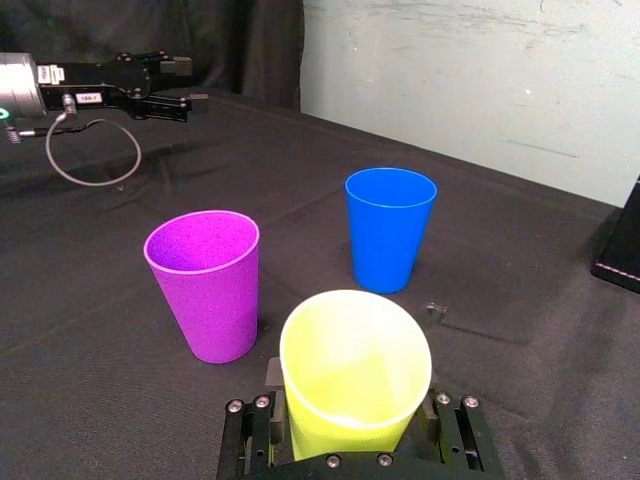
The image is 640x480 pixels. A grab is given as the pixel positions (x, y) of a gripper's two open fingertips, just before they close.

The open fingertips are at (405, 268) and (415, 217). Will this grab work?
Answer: Yes

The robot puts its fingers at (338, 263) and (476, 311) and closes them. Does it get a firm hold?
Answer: No

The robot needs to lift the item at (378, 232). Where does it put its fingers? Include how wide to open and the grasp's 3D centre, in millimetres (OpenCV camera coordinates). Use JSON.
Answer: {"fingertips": [[325, 230], [446, 245]], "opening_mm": 84, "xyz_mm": [42, -6, 276]}

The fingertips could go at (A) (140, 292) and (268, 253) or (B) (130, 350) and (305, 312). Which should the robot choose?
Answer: A

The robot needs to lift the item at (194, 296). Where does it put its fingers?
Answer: [[136, 294], [280, 263]]

